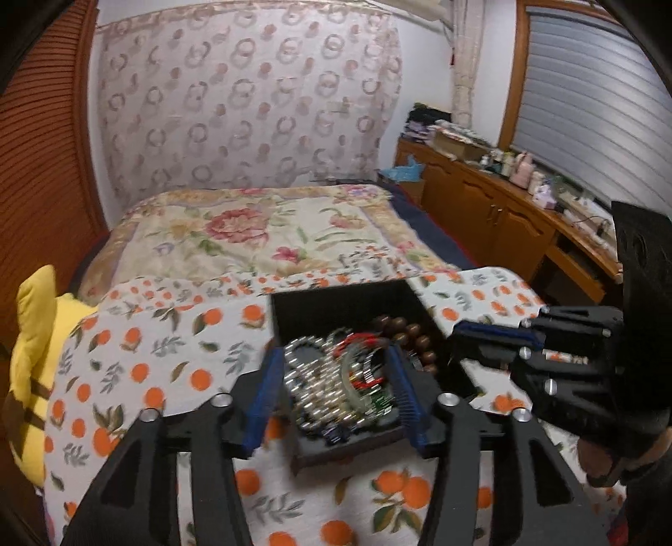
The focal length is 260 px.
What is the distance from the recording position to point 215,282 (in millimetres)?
558

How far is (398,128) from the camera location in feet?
6.238

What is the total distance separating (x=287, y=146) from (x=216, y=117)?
59.6 cm

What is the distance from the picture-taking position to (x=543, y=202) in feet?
3.318

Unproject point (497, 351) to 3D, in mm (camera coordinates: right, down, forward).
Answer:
(89, 36, 119)

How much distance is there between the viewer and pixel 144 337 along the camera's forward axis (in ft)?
0.692

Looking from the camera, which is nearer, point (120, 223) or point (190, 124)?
point (120, 223)

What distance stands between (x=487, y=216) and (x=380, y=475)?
1.571 meters

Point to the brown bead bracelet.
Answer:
[403,332]

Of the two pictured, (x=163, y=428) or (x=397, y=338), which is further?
(x=397, y=338)

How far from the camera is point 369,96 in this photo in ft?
5.270

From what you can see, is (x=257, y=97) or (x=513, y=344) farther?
(x=257, y=97)

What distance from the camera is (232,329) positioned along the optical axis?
24.0 cm

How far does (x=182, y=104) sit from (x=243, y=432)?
202.1cm

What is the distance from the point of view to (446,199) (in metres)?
1.615

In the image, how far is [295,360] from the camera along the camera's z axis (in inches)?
8.53

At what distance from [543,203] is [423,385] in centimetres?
151.4

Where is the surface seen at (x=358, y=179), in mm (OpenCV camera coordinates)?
(189, -895, 2053)

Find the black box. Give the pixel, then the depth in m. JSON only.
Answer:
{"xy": [319, 300], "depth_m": 0.220}
